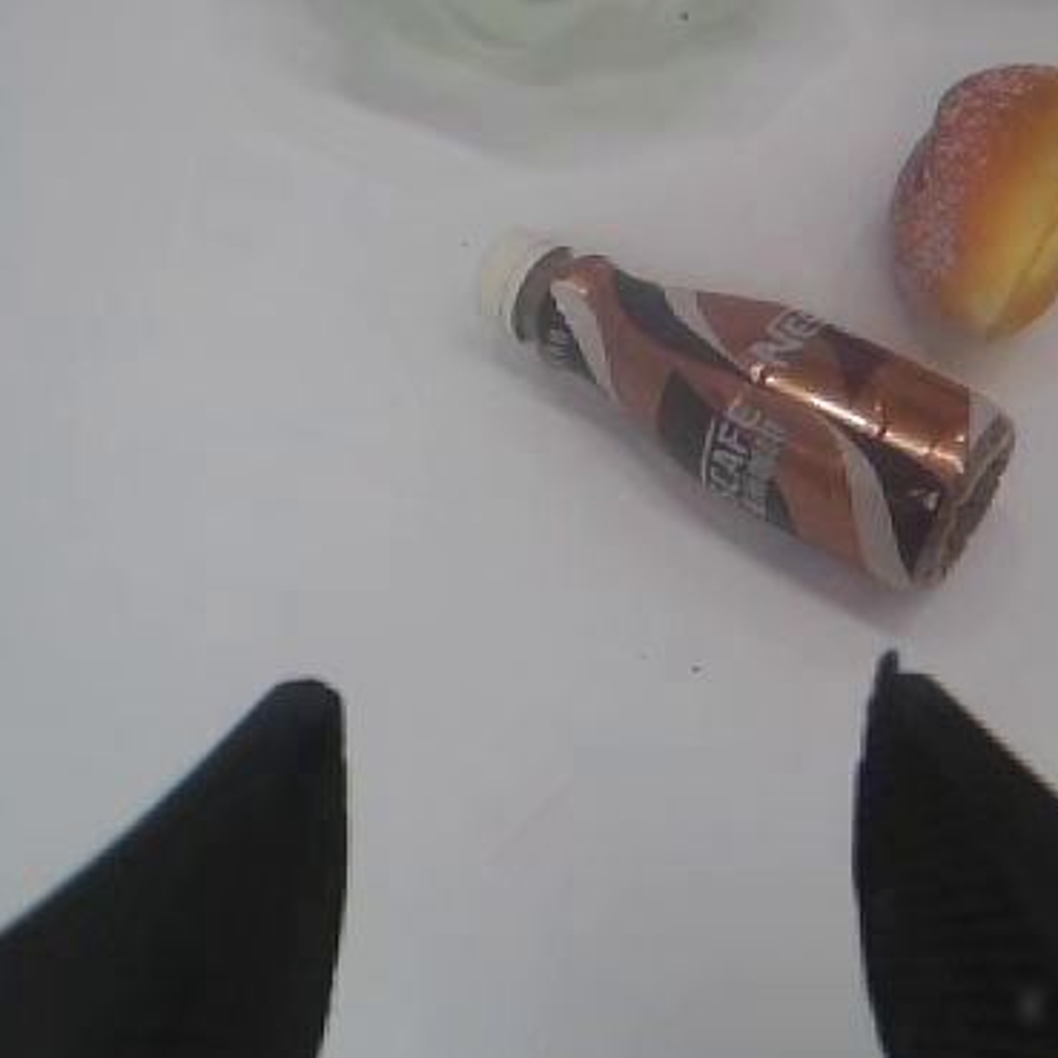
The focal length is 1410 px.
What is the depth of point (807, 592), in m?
0.405
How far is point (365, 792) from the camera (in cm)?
36.9
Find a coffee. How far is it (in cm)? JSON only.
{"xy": [775, 408], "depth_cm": 38.1}
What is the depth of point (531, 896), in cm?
35.2
